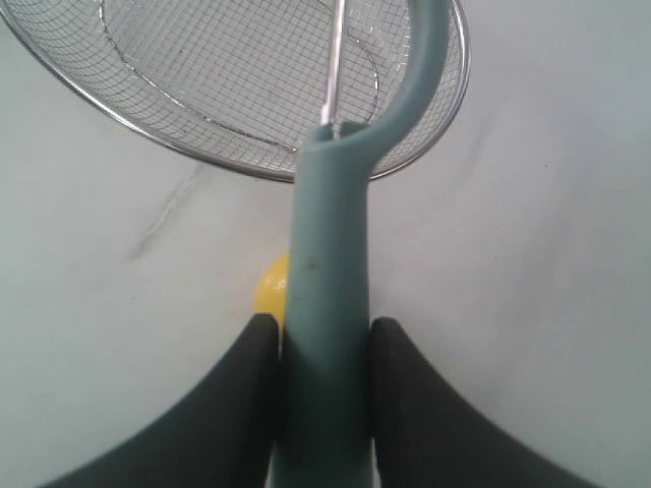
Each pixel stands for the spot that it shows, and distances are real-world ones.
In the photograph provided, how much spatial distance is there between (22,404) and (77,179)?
0.471ft

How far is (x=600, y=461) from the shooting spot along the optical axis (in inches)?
13.59

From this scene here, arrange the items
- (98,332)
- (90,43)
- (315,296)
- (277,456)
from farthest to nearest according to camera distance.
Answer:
(90,43) → (98,332) → (315,296) → (277,456)

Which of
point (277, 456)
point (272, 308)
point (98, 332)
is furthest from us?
point (98, 332)

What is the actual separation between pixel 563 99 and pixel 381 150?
34.5cm

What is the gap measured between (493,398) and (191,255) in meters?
0.227

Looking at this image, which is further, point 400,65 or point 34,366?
point 400,65

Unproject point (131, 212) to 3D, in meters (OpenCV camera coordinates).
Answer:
(-0.130, -0.007, 0.339)

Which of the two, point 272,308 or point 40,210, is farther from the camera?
point 40,210

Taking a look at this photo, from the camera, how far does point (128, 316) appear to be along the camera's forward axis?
0.324m

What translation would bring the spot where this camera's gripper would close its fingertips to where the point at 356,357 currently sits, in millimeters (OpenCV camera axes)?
(5, -7, -21)

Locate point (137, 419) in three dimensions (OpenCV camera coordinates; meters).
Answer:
(-0.115, 0.120, 0.311)

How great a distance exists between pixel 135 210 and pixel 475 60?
283 millimetres

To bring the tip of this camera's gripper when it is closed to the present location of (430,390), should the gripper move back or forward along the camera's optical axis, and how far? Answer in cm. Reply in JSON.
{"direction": "back", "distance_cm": 4.0}

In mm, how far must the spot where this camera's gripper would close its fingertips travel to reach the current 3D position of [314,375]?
31

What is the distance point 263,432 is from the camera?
0.073 m

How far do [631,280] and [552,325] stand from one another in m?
0.074

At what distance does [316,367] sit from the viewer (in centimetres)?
9.7

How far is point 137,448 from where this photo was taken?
0.213 feet

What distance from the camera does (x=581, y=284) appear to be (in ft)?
1.223

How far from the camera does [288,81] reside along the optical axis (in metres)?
0.374

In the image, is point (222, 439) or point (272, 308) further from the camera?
point (272, 308)

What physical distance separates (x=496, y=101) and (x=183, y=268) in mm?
270

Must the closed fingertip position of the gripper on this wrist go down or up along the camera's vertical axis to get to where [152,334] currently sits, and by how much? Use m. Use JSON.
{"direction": "down", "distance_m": 0.038}

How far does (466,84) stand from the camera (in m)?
0.325

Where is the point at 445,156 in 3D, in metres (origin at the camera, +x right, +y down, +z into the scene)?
(0.091, -0.051, 0.382)

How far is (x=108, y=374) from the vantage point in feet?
1.032
